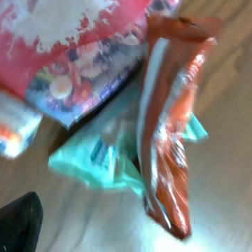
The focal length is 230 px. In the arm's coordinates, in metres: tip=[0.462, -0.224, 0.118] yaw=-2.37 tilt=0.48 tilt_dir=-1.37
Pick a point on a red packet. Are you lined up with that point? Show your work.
Red packet: at (58, 42)
Where the gripper would land: (119, 170)
Error right in the picture ≈ -0.039 m
Error up in the picture ≈ 0.083 m
Picture right, in the arm's axes = (cos(yaw), sin(yaw)) = (cos(-2.37), sin(-2.37)) = (-0.717, -0.697)
Picture up, in the arm's axes = (-sin(yaw), cos(yaw)) = (0.697, -0.717)
Move = error right × picture right + error up × picture up = -0.039 × (-0.717, -0.697) + 0.083 × (0.697, -0.717) = (0.086, -0.032) m
New position = tip + move = (0.462, -0.224) + (0.086, -0.032) = (0.548, -0.256) m
Distance to move = √(0.086² + (-0.032)²) = 0.092 m
Lined up (within 0.02 m)? 0.092 ≥ 0.02, so no
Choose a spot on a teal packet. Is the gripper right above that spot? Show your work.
Teal packet: at (100, 157)
Where the gripper would land: (119, 170)
Error right in the picture ≈ -0.014 m
Error up in the picture ≈ 0.010 m
Picture right, in the arm's axes = (cos(yaw), sin(yaw)) = (cos(-2.37), sin(-2.37)) = (-0.717, -0.697)
Picture up, in the arm's axes = (-sin(yaw), cos(yaw)) = (0.697, -0.717)
Move = error right × picture right + error up × picture up = -0.014 × (-0.717, -0.697) + 0.010 × (0.697, -0.717) = (0.017, 0.003) m
New position = tip + move = (0.462, -0.224) + (0.017, 0.003) = (0.479, -0.221) m
Distance to move = √(0.017² + 0.003²) = 0.017 m
Lined up (within 0.02 m)? 0.017 < 0.02, so yes
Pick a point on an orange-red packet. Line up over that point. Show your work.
Orange-red packet: at (166, 140)
Where the gripper would land: (119, 170)
Error right in the picture ≈ 0.029 m
Error up in the picture ≈ 0.024 m
Picture right, in the arm's axes = (cos(yaw), sin(yaw)) = (cos(-2.37), sin(-2.37)) = (-0.717, -0.697)
Picture up, in the arm's axes = (-sin(yaw), cos(yaw)) = (0.697, -0.717)
Move = error right × picture right + error up × picture up = 0.029 × (-0.717, -0.697) + 0.024 × (0.697, -0.717) = (-0.004, -0.037) m
New position = tip + move = (0.462, -0.224) + (-0.004, -0.037) = (0.458, -0.261) m
Distance to move = √((-0.004)² + (-0.037)²) = 0.037 m
Lined up to begin with (within 0.02 m)? 0.037 ≥ 0.02, so no
